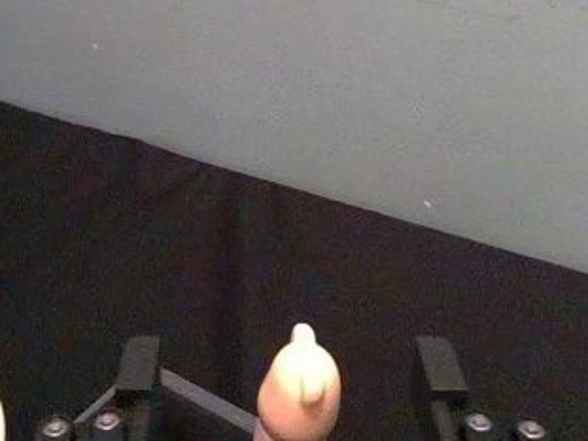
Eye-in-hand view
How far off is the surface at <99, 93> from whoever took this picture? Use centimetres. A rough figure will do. 61 cm
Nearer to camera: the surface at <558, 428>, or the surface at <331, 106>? the surface at <558, 428>
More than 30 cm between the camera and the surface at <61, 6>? yep
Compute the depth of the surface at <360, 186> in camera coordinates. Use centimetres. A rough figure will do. 50 cm
